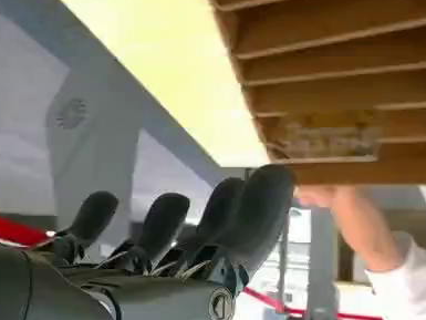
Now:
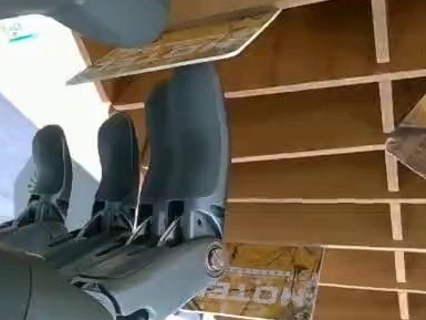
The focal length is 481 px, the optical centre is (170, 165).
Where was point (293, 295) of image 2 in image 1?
[360, 141]
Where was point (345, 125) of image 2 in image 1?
[402, 7]
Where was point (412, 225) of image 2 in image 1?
out of view
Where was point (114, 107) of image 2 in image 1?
[218, 8]
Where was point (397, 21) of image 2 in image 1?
out of view
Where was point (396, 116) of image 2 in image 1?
out of view
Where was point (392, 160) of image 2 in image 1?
out of view
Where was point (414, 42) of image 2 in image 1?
out of view
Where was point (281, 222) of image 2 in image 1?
[345, 92]
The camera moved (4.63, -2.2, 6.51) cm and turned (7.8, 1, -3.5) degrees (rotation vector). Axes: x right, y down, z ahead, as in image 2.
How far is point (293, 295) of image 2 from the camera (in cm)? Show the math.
In image 1: (360, 141)
Lens distortion: small
Corrected for the turn = (360, 141) rotated by (-7.8, -1, 3.5) degrees = (350, 218)
Parallax in y = 218 − 295 = -77 px
Pixels from centre = 218 − 165 = 53 px
Depth = (focal length × move down − pixels from centre × move ahead) ÷ parallax = (481 × (-2.2) − 53 × 6.51) ÷ (-77) = (-1058.2 − 345.03) ÷ (-77) = -1403.23 ÷ (-77) = 18.2 cm
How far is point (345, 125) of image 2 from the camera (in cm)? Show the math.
In image 1: (402, 7)
Lens distortion: small
Corrected for the turn = (402, 7) rotated by (-7.8, -1, 3.5) degrees = (391, 91)
Parallax in x = 391 − 345 = 46 px
Pixels from centre = 391 − 170 = 221 px
Depth = (focal length × move right − pixels from centre × move ahead) ÷ parallax = (481 × 4.63 − 221 × 6.51) ÷ 46 = (2227.03 − 1438.71) ÷ 46 = 788.32 ÷ 46 = 17.1 cm
